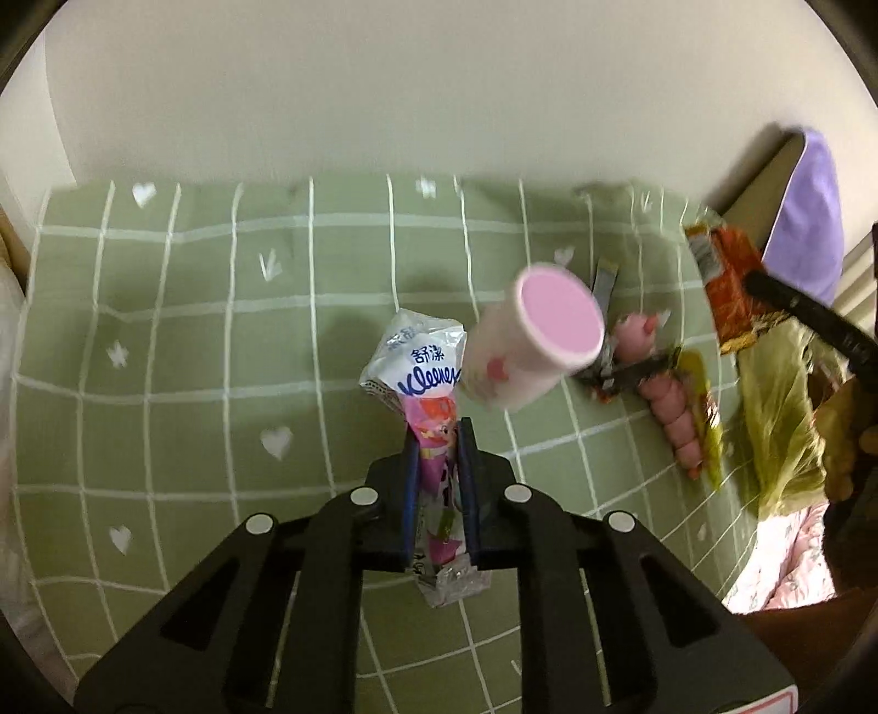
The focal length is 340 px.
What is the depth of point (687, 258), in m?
0.24
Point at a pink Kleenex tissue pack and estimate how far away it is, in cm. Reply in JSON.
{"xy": [426, 379], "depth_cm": 12.7}
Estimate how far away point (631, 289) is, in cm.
23.9
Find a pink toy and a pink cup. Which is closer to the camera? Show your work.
Pink toy: pixel (667, 407), depth ≈ 22.1 cm
Pink cup: pixel (535, 344), depth ≈ 14.2 cm
Compare the depths: 14.2 < 22.1
Answer: pink cup
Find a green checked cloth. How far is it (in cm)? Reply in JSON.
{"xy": [192, 341], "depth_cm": 15.3}
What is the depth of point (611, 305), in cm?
24.0
